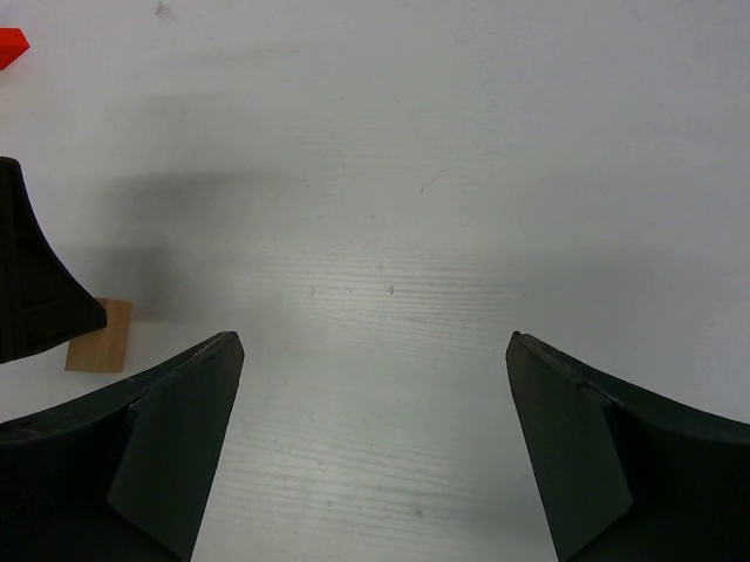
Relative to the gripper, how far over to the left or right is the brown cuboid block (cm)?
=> 19 centimeters to the left
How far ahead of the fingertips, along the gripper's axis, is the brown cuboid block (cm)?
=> roughly 8 centimeters
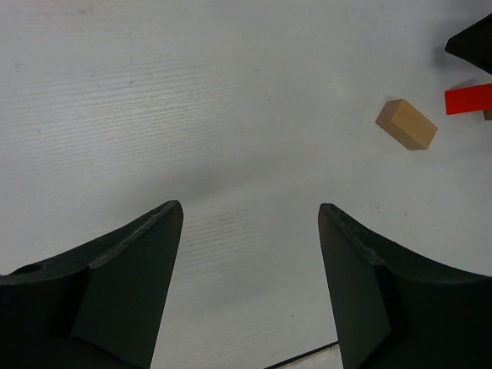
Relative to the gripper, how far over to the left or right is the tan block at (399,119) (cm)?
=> 13 centimeters to the right
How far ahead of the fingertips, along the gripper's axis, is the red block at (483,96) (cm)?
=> roughly 18 centimeters
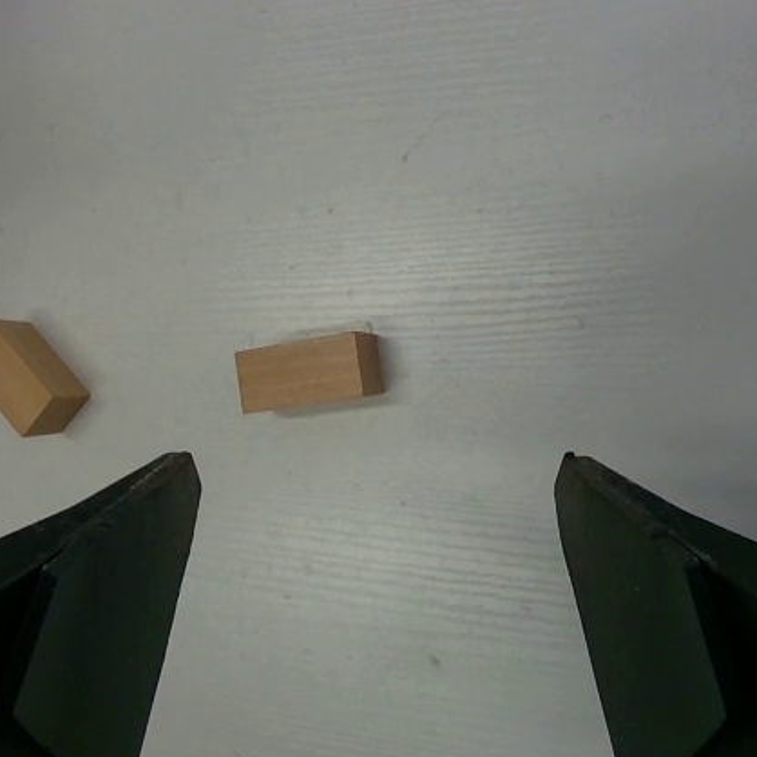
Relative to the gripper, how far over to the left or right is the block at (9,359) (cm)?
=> 16 centimeters to the left
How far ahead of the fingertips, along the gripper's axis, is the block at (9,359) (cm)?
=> roughly 12 centimeters
